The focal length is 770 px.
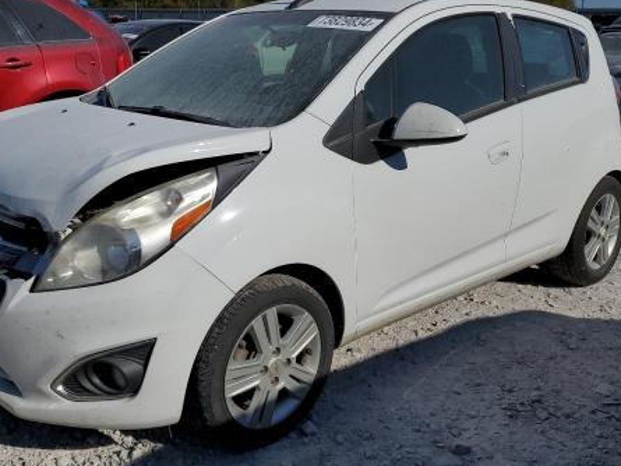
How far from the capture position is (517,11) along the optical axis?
13.3 ft

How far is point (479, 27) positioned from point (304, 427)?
211cm

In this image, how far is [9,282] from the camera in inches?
100

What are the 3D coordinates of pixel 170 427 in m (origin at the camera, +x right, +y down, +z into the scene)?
(-0.55, 0.77, 3.03)

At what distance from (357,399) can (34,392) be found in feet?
4.63

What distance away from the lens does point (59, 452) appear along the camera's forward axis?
2897mm

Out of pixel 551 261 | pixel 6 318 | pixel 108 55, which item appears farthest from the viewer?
pixel 108 55

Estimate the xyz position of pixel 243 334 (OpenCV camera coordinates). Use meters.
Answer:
(-0.24, 0.36, 2.73)

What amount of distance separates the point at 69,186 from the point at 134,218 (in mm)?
245

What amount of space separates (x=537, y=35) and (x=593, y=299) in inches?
62.9

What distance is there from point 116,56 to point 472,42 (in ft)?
12.5

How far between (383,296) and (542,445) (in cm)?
85

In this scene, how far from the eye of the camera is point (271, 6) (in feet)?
13.3

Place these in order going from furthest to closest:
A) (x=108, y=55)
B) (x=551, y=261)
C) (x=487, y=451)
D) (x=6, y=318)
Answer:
(x=108, y=55), (x=551, y=261), (x=487, y=451), (x=6, y=318)

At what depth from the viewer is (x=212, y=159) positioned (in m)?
2.73

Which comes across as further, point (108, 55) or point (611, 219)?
point (108, 55)

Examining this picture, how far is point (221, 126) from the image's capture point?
9.89 ft

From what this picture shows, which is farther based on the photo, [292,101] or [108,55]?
[108,55]

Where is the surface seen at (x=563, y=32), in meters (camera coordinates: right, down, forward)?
(1.43, -1.14, 4.40)

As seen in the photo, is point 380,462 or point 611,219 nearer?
point 380,462

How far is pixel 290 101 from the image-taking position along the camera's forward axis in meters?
3.09

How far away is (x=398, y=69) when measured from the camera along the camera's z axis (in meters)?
3.31

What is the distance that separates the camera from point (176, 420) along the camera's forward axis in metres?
2.68
